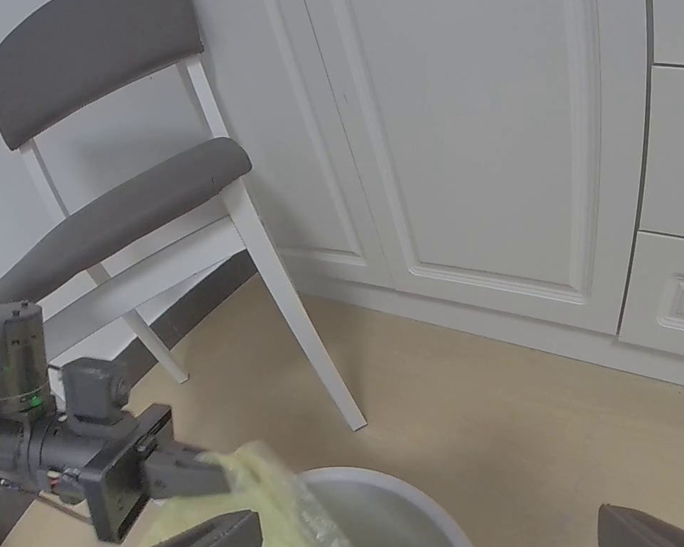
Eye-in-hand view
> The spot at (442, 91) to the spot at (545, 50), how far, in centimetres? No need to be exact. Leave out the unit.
13
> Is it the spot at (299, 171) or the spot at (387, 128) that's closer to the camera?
spot at (387, 128)
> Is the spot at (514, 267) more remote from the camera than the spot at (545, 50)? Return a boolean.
True
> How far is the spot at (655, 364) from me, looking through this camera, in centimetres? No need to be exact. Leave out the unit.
41
